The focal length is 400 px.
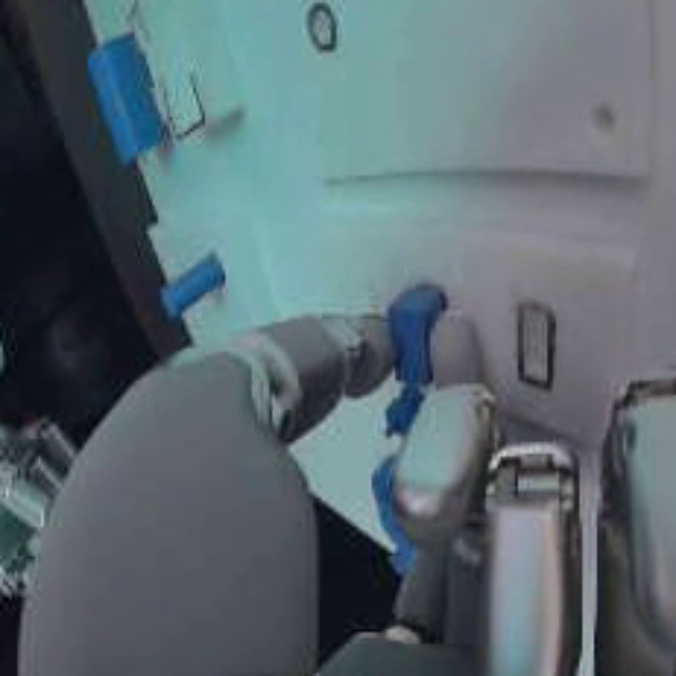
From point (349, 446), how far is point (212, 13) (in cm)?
20.1

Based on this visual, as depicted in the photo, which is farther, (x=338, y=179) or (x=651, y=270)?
(x=338, y=179)

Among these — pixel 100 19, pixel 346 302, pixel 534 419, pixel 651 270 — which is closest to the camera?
pixel 651 270

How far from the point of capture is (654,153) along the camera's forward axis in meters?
0.071

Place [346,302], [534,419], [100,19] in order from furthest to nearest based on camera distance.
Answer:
[100,19] → [346,302] → [534,419]

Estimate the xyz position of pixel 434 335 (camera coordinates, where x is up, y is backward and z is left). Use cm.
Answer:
(0.1, -12.3, -3.0)

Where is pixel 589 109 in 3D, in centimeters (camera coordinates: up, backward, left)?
(4.5, -7.6, -5.7)

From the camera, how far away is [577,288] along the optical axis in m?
0.095

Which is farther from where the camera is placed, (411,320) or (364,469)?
(364,469)

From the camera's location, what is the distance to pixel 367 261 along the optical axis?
0.149 meters

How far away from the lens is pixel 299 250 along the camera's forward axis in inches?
6.94

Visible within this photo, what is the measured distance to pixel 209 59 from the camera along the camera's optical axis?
0.155 metres

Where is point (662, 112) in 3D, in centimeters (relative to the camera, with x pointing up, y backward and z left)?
(4.5, -6.7, -7.2)

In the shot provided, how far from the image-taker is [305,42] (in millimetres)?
126

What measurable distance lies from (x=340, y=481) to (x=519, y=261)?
211 mm

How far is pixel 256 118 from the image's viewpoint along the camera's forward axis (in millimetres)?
163

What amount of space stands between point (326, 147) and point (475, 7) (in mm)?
65

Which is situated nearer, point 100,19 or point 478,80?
point 478,80

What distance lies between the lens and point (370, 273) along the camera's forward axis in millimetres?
150

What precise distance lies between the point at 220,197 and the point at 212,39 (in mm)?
70

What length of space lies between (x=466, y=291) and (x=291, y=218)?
0.085 m

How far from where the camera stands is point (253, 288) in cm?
21.6

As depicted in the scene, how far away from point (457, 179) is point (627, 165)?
48 mm
